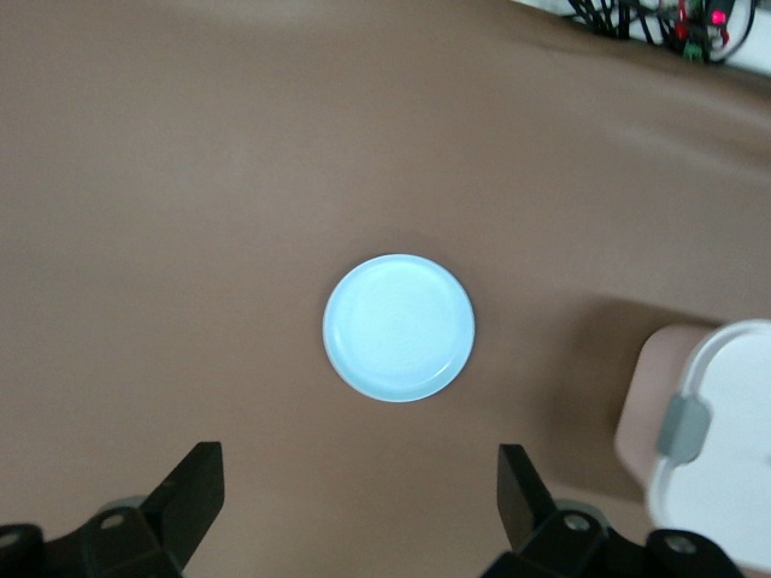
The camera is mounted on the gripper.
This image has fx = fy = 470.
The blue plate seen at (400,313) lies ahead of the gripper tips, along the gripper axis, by 43 centimetres.
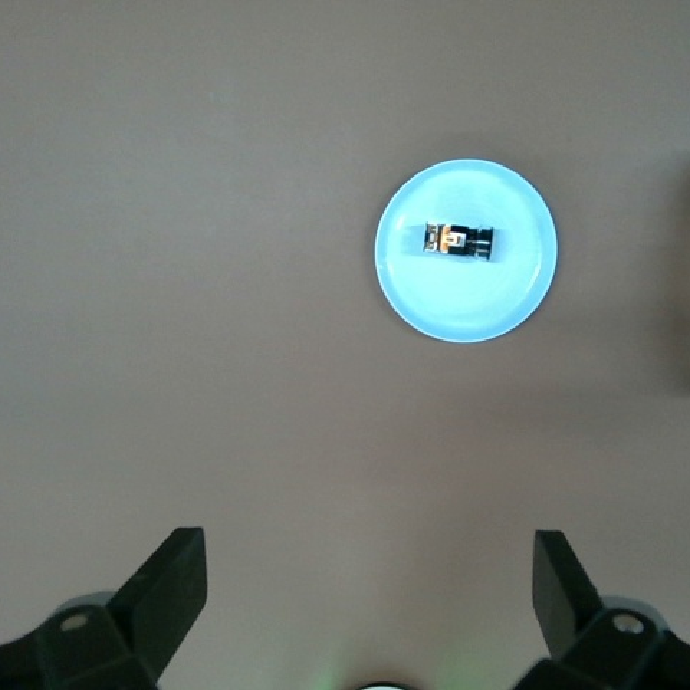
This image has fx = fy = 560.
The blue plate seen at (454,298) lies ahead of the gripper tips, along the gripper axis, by 44 centimetres.
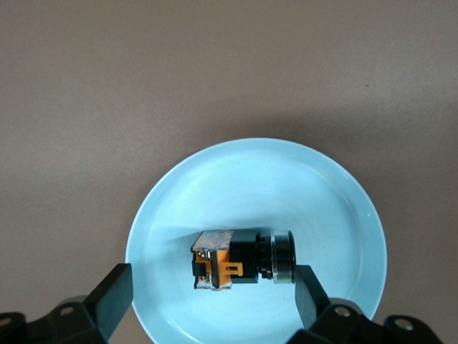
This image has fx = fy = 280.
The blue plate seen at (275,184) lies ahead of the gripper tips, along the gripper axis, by 4 centimetres.
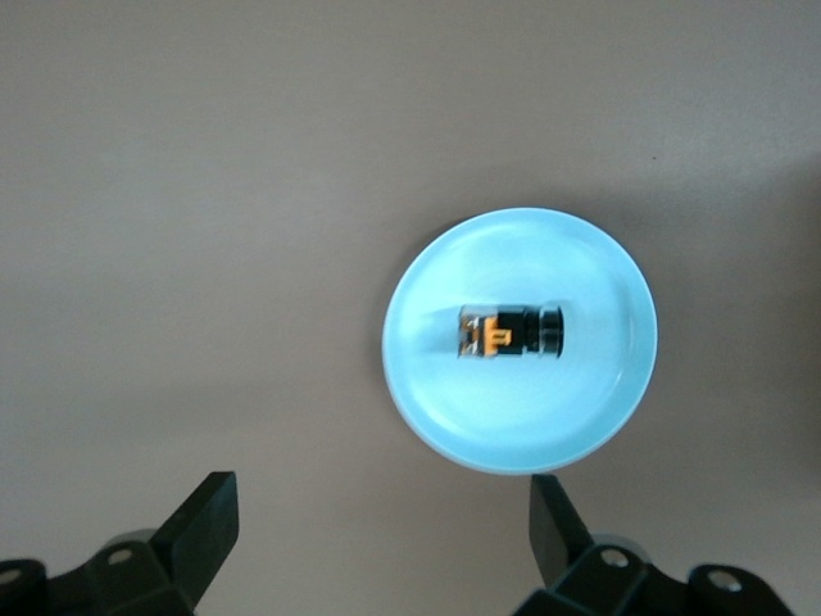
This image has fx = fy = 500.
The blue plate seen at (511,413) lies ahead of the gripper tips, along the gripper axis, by 20 centimetres.
